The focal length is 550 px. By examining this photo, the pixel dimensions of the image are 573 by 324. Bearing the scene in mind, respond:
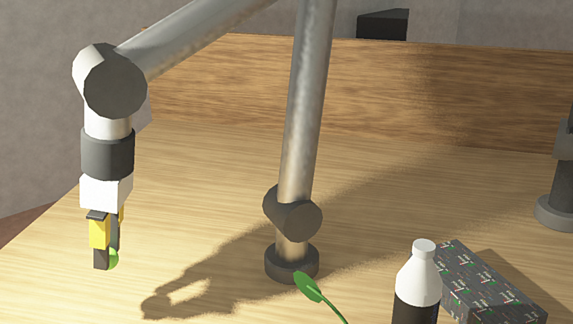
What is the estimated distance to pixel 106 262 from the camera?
0.80 metres

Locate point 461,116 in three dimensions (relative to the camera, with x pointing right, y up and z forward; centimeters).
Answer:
(46.0, 12.0, 145.1)

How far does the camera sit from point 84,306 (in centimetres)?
92.3

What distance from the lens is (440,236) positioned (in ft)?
3.63

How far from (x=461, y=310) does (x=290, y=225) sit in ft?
1.00

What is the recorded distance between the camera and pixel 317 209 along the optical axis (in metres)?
0.93

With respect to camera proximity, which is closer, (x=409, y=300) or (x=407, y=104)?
(x=409, y=300)

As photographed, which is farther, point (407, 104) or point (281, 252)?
point (407, 104)

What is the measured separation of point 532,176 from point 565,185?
238 millimetres

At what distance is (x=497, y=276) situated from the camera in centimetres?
92.3

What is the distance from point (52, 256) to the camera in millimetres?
1047

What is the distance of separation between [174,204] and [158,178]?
0.439 feet

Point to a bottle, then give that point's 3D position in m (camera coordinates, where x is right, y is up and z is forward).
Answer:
(418, 287), at (0.178, -0.170, 0.743)

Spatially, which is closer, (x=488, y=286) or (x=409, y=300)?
(x=409, y=300)

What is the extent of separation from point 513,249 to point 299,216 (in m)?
0.45

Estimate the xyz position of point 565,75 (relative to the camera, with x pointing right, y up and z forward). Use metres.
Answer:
(0.683, 0.212, 1.346)

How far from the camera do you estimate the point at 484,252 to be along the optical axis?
106.0cm

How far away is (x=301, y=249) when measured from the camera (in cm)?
96.6
